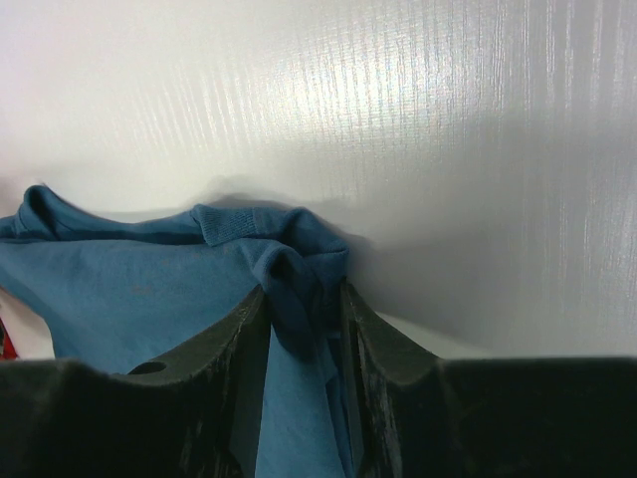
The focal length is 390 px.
| depth at the spot at (270,252) (mm) | 144 |
| depth at the spot at (155,145) (mm) | 176 |
| depth at the spot at (474,394) (mm) | 32 |
| depth at the spot at (485,321) (mm) | 128 |
| depth at the spot at (387,164) (mm) | 123 |
| depth at the spot at (376,186) (mm) | 128 |
